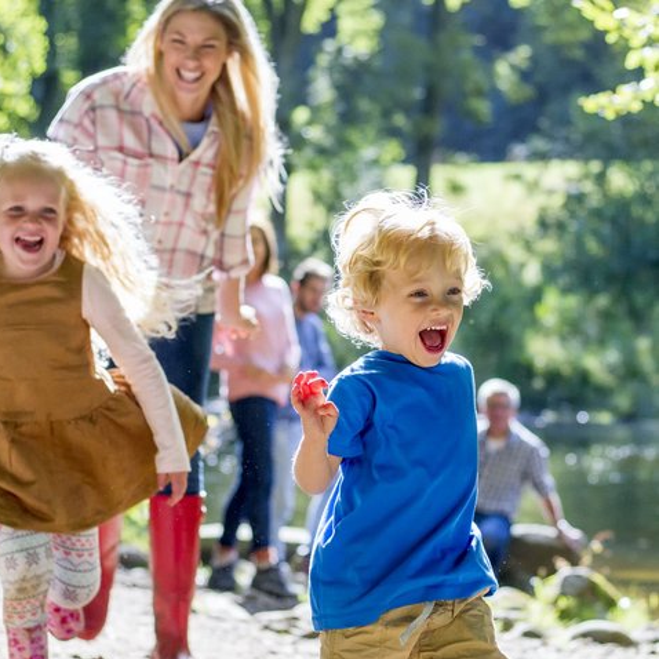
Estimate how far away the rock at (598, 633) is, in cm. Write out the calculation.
Edge pixels: (567, 631), (636, 640)
Actual size ≈ 29.3 cm
Size in the image = √((636 − 567)² + (640 − 631)²) = 70 px
Focal length ≈ 2940 px
Distance = focal length × actual size / size in the image = 2940 × 29.3 / 70 = 1230.6 cm
